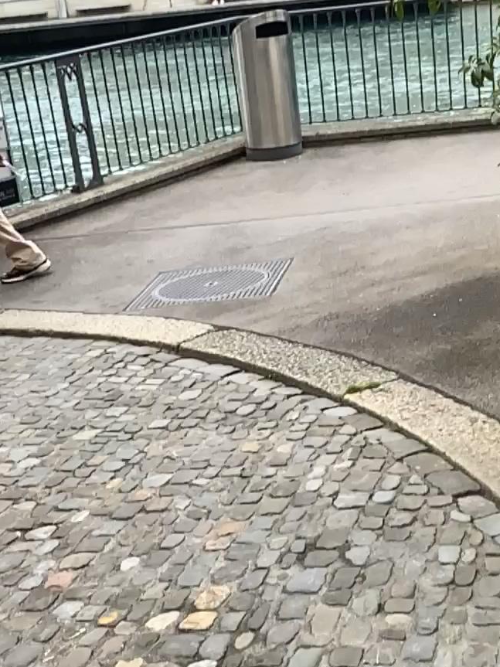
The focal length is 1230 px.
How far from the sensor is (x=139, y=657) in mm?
2993

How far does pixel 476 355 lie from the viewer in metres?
4.94

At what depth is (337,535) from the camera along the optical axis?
353cm

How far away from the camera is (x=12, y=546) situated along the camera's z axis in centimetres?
375

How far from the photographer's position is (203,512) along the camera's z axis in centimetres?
383

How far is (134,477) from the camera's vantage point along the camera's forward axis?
13.8 ft

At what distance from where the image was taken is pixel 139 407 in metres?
4.95
